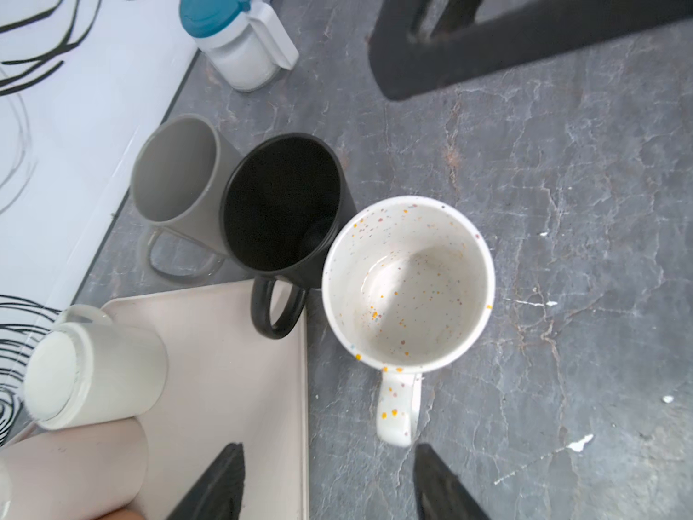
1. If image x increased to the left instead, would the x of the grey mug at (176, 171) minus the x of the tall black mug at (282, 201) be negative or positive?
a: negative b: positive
b: positive
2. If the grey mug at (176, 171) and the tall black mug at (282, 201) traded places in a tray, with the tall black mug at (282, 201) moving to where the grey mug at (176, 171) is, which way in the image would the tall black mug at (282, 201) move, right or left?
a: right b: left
b: left
